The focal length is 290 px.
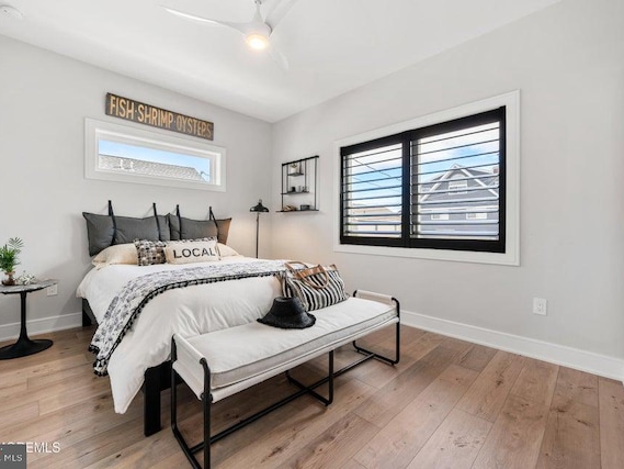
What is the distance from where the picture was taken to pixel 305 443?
1.39 metres

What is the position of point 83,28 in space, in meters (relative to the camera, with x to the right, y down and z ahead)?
(-1.95, -1.76, 2.43)

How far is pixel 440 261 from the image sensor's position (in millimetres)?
2873

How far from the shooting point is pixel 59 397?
5.58ft

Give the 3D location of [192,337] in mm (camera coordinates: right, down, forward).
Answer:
(-624, 535, 1500)

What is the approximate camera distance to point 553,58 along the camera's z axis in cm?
228

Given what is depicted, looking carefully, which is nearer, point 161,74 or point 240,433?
point 240,433

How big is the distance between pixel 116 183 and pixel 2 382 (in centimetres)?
201

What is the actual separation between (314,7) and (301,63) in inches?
30.2

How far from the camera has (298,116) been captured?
427cm

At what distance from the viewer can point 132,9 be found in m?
2.23

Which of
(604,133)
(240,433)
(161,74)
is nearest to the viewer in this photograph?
(240,433)

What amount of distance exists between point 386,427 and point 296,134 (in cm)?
375

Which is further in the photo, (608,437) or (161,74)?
(161,74)

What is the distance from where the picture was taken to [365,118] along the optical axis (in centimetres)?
344

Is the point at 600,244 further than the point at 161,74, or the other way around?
the point at 161,74

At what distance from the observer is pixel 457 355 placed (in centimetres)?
240

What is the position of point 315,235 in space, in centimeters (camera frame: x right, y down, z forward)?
(3, 2, 401)

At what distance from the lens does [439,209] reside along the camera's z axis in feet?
9.43

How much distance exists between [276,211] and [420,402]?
3.35 metres

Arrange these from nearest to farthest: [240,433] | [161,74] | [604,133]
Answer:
[240,433], [604,133], [161,74]

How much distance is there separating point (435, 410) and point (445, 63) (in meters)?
2.90

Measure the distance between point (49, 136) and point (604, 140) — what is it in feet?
15.0
